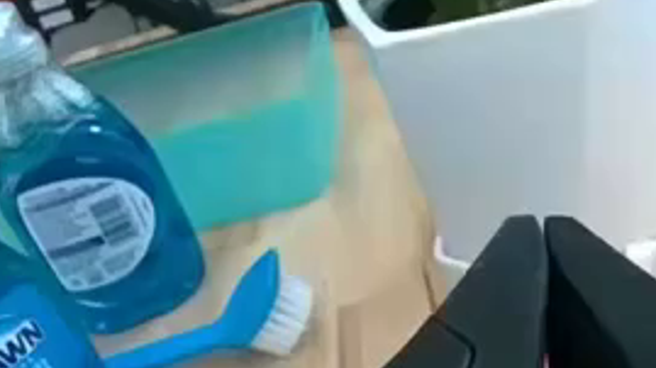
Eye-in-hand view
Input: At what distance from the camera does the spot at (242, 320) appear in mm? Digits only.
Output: 374
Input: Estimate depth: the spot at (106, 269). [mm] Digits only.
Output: 431
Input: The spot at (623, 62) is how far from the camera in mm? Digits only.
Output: 262
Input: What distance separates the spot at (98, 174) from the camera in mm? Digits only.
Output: 406
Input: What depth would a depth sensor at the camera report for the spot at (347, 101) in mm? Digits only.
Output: 595
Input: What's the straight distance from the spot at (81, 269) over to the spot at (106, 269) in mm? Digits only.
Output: 11
